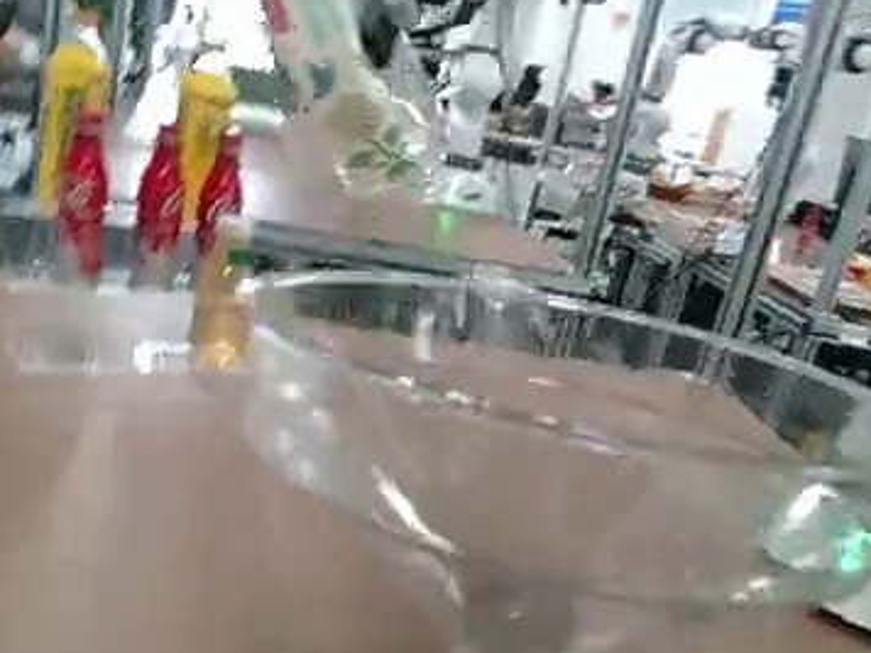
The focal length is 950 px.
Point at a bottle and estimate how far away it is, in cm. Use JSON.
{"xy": [160, 199], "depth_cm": 110.4}
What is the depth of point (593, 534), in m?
0.147
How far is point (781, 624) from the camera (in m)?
0.857
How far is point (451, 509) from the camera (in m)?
0.148
